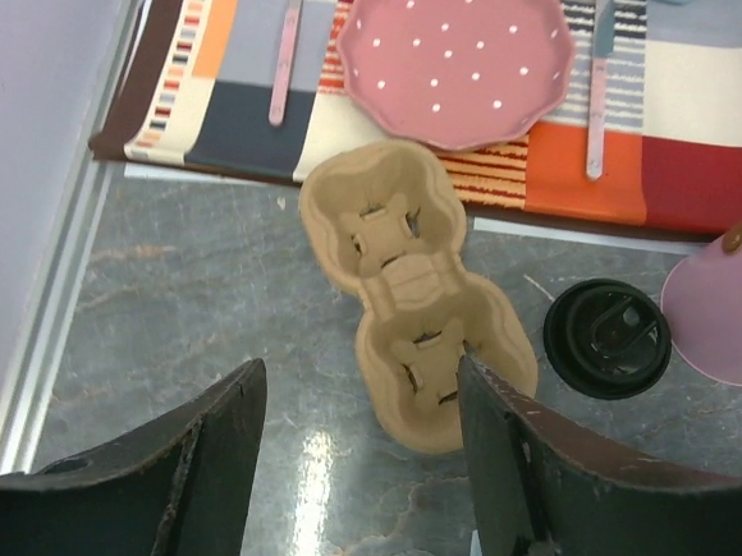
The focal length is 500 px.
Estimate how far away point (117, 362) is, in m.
0.377
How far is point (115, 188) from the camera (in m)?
0.418
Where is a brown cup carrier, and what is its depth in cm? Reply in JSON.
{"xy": [380, 207], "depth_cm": 38.5}
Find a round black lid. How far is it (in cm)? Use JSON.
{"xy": [608, 341], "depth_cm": 35.0}
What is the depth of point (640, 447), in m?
0.347
